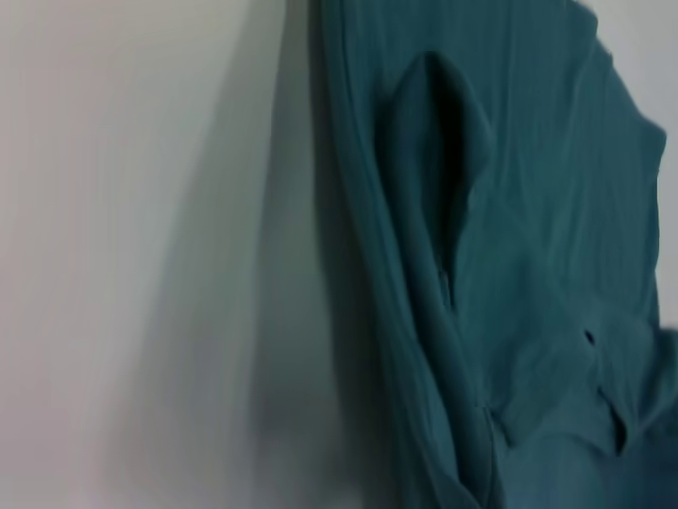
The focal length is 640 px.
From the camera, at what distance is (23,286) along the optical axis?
0.509 ft

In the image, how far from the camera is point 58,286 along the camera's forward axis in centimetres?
16.2

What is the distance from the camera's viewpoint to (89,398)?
0.545ft

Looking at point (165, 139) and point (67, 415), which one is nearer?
point (67, 415)

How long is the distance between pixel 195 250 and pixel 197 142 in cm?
3.4

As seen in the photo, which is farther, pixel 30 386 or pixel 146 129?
pixel 146 129

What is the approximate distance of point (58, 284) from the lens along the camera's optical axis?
0.531 feet

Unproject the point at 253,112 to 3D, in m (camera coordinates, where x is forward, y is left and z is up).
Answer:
(0.221, 0.027, 0.050)

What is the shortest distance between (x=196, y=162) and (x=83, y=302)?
57 mm

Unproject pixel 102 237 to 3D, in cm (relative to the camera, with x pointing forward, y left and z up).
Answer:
(17.2, 6.1, 0.6)

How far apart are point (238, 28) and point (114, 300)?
10.3 centimetres

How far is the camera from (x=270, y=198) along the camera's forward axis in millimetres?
223

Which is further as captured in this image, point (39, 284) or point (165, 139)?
point (165, 139)

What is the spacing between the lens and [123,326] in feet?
0.57

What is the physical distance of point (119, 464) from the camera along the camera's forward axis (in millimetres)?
171

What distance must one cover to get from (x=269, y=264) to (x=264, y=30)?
3.27 inches

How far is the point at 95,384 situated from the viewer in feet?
0.55

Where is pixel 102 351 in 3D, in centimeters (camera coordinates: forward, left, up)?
(17.0, 6.0, -2.4)

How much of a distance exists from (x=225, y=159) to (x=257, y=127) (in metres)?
0.02

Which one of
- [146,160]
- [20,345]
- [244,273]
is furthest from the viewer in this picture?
[244,273]

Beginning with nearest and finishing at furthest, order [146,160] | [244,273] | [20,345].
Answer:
[20,345], [146,160], [244,273]

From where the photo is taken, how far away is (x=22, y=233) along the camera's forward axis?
0.16 m

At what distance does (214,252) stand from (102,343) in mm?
46
